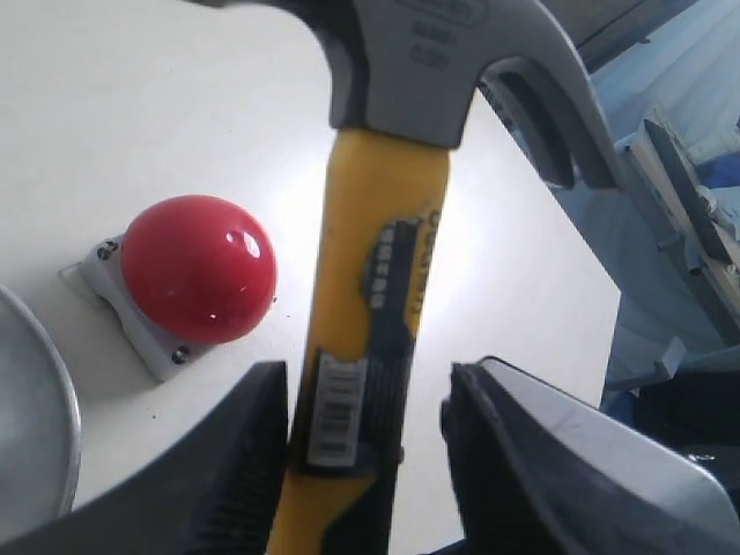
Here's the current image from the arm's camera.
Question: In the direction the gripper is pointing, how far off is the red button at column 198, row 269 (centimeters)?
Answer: Approximately 17.0cm

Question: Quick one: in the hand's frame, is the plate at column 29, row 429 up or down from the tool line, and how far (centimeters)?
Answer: Down by 9.2cm

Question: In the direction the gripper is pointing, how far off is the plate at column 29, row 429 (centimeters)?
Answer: Approximately 11.2cm

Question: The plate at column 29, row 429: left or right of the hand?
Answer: Left

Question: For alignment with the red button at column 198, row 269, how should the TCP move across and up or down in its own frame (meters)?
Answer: Left by 0.088m, down by 0.039m

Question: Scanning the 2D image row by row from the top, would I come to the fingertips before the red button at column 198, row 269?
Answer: No

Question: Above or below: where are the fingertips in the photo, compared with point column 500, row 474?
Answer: Above

